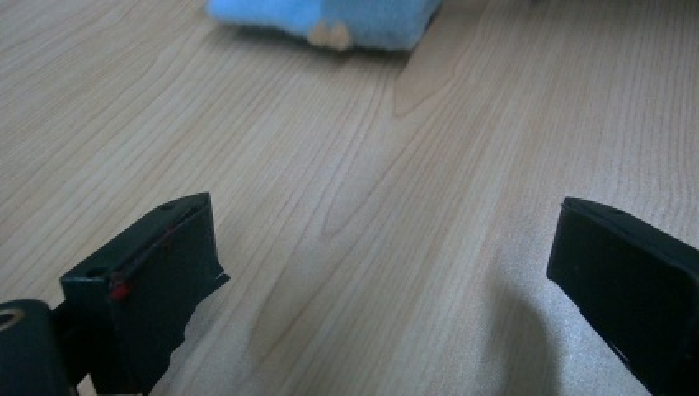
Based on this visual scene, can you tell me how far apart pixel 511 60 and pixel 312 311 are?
136 mm

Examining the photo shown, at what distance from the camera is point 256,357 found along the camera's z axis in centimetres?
10.2

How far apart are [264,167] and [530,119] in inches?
4.14

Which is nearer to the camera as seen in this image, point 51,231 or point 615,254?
point 615,254

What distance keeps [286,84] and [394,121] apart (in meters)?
0.054

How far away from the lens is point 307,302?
0.359 feet

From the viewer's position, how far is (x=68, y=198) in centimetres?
14.0

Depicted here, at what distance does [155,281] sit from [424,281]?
74 mm

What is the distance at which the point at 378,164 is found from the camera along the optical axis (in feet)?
0.442

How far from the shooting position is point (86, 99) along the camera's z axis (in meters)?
0.171

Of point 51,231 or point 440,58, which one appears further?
point 440,58

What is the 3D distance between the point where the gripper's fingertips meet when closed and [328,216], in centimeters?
2.0

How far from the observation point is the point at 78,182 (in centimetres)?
14.4

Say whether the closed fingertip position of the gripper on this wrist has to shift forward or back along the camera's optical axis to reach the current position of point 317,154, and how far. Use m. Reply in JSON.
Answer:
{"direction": "forward", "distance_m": 0.026}

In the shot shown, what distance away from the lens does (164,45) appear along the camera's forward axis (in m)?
0.189

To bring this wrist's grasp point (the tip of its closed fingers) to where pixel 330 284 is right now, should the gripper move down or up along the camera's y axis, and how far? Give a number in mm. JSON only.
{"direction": "down", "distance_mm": 19}

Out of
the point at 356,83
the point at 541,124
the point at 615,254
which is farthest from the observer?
the point at 356,83

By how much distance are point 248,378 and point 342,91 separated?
116 millimetres

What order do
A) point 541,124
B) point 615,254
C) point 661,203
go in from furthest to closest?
point 541,124, point 661,203, point 615,254

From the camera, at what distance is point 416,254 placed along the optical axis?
11.4 centimetres

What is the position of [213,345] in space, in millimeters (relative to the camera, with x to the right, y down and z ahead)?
(-40, 43, 105)

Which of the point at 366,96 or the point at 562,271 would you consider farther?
the point at 366,96

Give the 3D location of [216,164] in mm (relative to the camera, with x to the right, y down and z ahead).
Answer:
(-53, -14, 142)

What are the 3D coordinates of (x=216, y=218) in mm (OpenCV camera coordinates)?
(-48, 7, 128)

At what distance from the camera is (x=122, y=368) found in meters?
0.062

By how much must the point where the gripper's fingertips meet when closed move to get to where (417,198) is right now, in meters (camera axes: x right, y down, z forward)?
(0.014, -0.007, 0.012)
